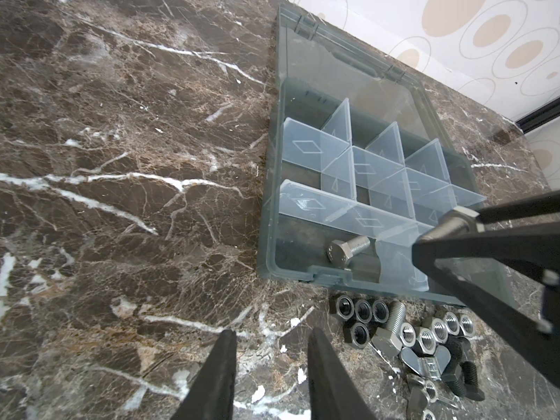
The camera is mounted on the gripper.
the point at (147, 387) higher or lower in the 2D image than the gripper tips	Lower.
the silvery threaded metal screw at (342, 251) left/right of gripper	Right.
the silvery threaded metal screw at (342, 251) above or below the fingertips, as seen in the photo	Above.
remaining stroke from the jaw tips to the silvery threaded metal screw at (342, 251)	13 centimeters.
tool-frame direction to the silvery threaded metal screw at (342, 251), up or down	Down.
